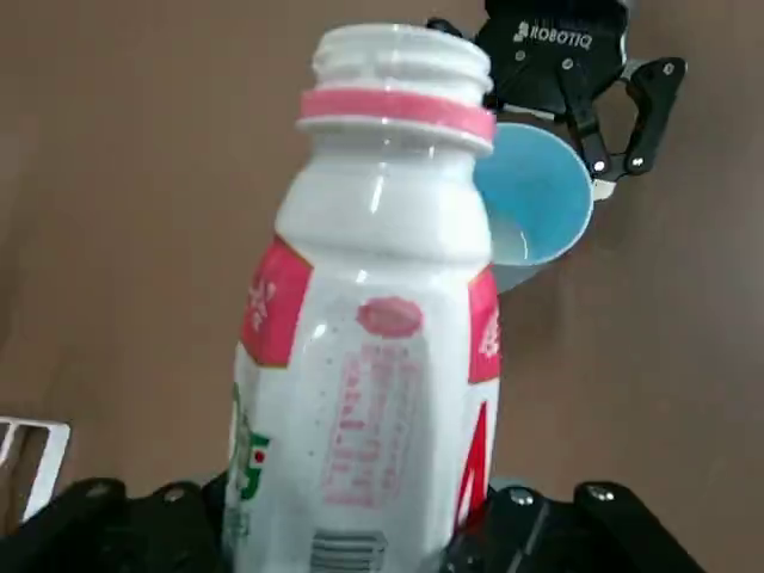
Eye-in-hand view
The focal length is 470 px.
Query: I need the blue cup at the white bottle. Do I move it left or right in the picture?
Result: left
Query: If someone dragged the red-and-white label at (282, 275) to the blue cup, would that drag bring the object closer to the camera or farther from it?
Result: farther
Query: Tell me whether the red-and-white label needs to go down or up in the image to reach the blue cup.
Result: up
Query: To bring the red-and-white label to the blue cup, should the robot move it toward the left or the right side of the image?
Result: right
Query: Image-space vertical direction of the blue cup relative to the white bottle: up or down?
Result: up
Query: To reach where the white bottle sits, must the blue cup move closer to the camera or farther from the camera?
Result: closer
